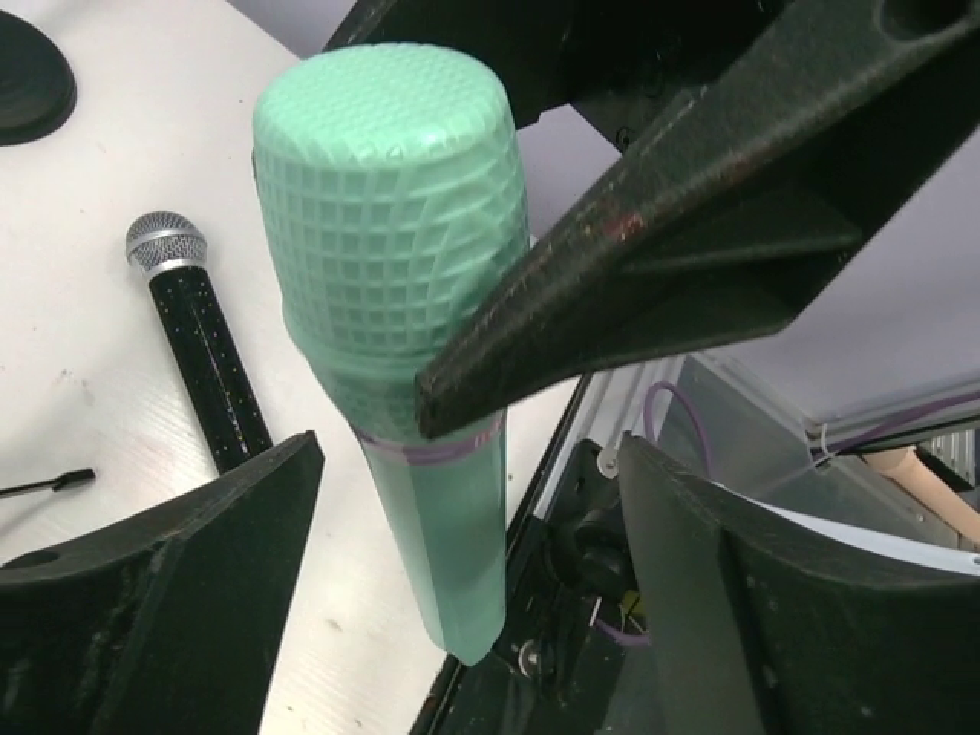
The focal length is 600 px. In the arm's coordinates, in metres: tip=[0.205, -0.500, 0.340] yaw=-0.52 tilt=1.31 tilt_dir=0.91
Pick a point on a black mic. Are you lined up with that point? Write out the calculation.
Black mic: at (164, 245)
Where the gripper would land if lowered vertically: (468, 450)
Error right in the image ~ -0.109 m
Error up in the image ~ 0.193 m
Image right, in the arm's axes = (cos(yaw), sin(yaw)) = (cos(-0.52), sin(-0.52)) = (0.868, -0.497)
Image up, in the arm's axes = (-sin(yaw), cos(yaw)) = (0.497, 0.868)
Move = error right * image right + error up * image up = -0.109 * (0.868, -0.497) + 0.193 * (0.497, 0.868) = (0.001, 0.222) m
Target = tip + move = (0.205, -0.500) + (0.001, 0.222) = (0.206, -0.278) m
Length of the move = sqrt(0.001**2 + 0.222**2) = 0.222 m
Lined up (within 0.02 m)? 0.222 >= 0.02, so no
